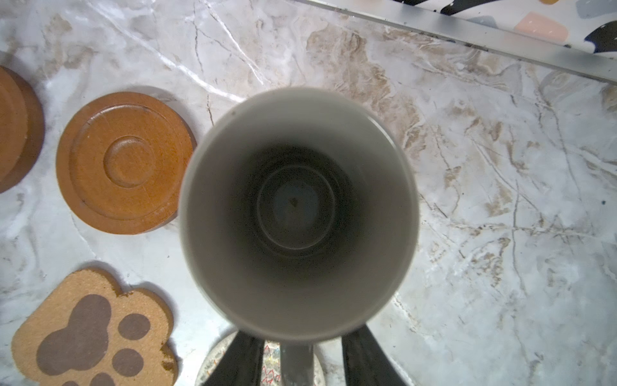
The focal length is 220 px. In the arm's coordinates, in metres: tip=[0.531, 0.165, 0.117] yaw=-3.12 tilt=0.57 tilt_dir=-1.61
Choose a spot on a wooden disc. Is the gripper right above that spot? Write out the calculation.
Wooden disc: pixel (125, 146)
Spot straight below the gripper: (305, 315)
Error right in the picture: about -0.147 m
Error up in the picture: about 0.092 m
Picture right, in the arm's axes = (cos(yaw), sin(yaw)) = (cos(-3.12), sin(-3.12)) = (-1.000, -0.022)
Picture up, in the arm's axes = (-sin(yaw), cos(yaw)) = (0.022, -1.000)
Move = error right * picture right + error up * picture up = -0.147 * (-1.000, -0.022) + 0.092 * (0.022, -1.000) = (0.149, -0.089) m
New position = tip + move = (0.531, 0.165) + (0.149, -0.089) = (0.680, 0.076) m
Length of the move = sqrt(0.149^2 + (-0.089)^2) = 0.174 m
Lined up (within 0.02 m)? 0.174 >= 0.02, so no
